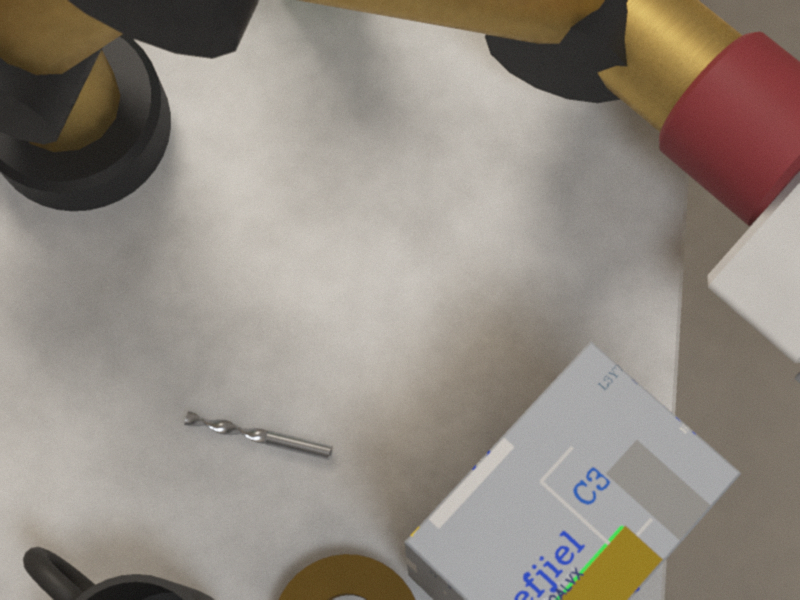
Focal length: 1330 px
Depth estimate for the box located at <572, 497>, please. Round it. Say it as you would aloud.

Forty-four centimetres.

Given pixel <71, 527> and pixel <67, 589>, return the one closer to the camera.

Pixel <67, 589>.

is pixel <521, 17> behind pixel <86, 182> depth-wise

No.

